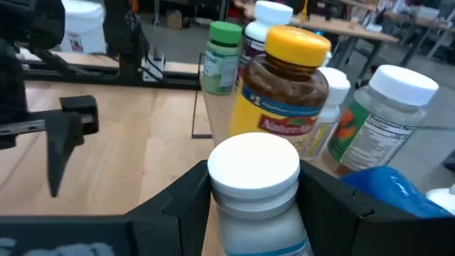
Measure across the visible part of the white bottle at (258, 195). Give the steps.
Actual size: about 3.0 cm
Edge pixels: (216, 201), (296, 191)
Size in the image = sqrt((296 - 216)^2 + (201 - 191)^2) = 81 px
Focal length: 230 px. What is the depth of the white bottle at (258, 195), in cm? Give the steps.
Distance = focal length * actual size / size in the image = 230 * 3.0 / 81 = 8.5 cm
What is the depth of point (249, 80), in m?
0.17
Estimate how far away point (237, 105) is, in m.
0.20
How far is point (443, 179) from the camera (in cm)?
192.4
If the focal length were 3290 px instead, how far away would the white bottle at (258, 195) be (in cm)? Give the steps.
Distance = focal length * actual size / size in the image = 3290 * 3.0 / 81 = 121.9 cm
